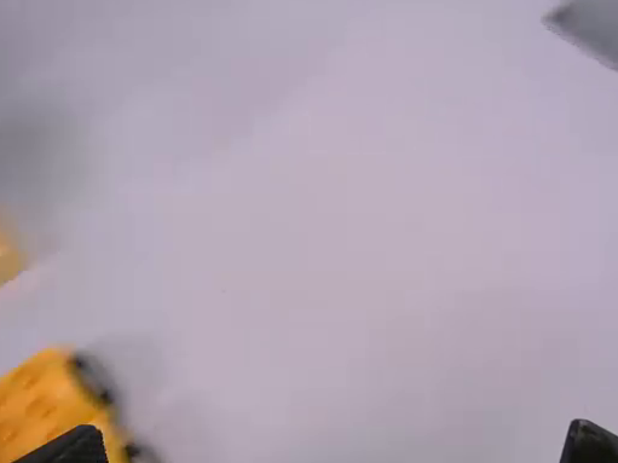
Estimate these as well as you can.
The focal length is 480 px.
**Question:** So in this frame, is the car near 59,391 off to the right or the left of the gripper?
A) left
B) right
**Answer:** A

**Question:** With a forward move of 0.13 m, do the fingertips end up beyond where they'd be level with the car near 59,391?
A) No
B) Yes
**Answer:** B

